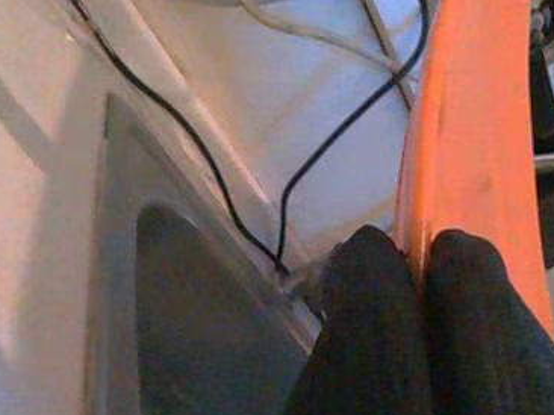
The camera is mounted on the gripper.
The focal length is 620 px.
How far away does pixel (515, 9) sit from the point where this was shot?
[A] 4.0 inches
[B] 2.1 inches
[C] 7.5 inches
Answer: C
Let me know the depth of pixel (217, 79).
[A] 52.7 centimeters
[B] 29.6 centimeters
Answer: A
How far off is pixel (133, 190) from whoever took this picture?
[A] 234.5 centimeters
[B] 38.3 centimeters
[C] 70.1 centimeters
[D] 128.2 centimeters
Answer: B
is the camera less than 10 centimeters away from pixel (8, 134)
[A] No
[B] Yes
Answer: A
